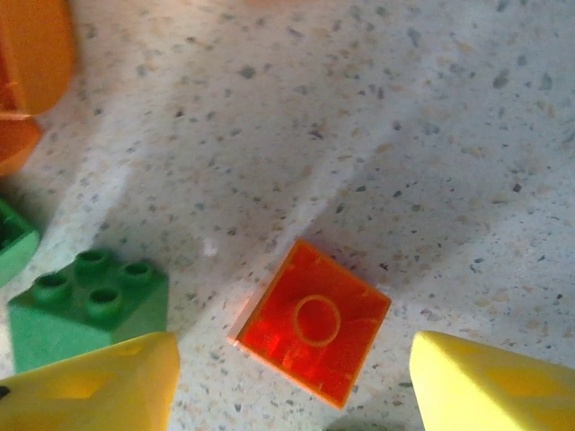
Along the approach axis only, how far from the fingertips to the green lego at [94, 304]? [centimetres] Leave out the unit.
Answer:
0.6
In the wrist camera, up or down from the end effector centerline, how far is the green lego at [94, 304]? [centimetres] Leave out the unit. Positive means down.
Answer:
-1.0
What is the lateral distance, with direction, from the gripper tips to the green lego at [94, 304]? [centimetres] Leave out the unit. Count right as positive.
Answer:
-5.4
